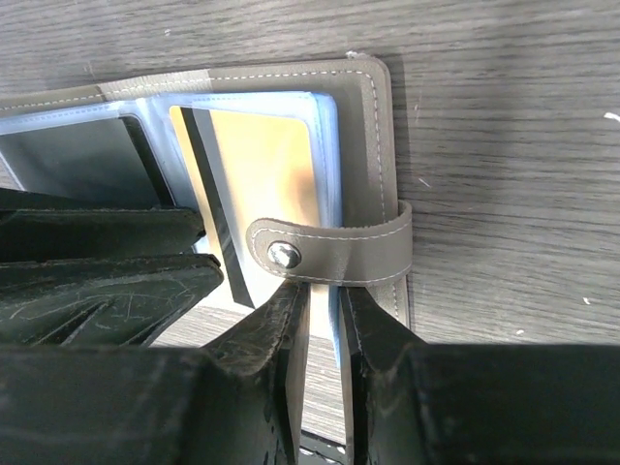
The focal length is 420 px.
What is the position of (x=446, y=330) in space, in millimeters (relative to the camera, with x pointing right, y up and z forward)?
(48, -35, 146)

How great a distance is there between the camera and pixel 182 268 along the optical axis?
140 mm

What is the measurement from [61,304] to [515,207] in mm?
132

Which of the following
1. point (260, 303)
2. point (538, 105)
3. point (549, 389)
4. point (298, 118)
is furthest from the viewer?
point (260, 303)

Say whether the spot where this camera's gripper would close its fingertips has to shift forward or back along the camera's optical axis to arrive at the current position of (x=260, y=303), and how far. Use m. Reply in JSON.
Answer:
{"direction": "forward", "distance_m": 0.021}

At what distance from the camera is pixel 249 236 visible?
134mm

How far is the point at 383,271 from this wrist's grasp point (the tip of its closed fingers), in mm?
32

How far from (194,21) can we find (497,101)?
0.297 ft

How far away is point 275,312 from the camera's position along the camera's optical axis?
104 mm

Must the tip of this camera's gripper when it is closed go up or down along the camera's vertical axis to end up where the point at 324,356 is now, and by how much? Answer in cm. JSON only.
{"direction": "down", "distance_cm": 3.9}

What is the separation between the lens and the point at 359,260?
0.120 m

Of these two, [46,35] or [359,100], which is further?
[46,35]

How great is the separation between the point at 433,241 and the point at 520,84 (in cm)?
5.2

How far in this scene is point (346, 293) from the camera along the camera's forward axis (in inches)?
4.81

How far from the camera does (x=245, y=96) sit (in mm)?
125

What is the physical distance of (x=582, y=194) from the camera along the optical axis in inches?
3.97

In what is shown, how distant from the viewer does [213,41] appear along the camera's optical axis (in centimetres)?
12.7

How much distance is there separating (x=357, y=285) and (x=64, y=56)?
13.9 cm

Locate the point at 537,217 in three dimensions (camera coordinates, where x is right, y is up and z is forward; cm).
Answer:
(6.1, 0.4, 10.9)

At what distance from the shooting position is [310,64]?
0.380ft

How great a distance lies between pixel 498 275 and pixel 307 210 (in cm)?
6.2

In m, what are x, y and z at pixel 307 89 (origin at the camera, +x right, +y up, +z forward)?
(-0.001, 0.040, 0.117)

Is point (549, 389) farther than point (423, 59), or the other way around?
point (423, 59)

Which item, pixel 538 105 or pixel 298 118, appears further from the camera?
pixel 298 118

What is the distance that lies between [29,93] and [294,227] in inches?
5.47

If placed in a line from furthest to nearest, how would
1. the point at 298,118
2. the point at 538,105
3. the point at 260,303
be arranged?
the point at 260,303 → the point at 298,118 → the point at 538,105

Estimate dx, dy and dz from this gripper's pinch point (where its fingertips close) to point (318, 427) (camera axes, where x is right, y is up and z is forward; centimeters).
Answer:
(0.0, -8.8, 7.6)
